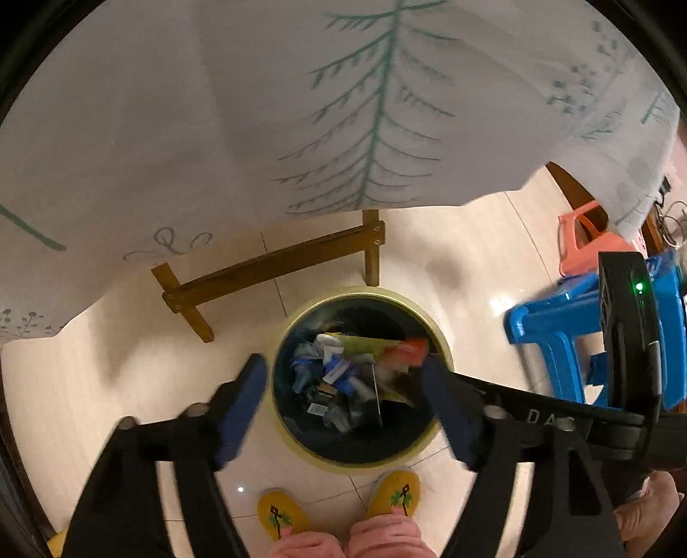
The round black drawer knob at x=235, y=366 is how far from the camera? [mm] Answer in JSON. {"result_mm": null}
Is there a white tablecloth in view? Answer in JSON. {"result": true}
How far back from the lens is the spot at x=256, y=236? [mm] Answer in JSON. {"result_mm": 594}
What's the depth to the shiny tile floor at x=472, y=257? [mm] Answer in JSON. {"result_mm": 643}
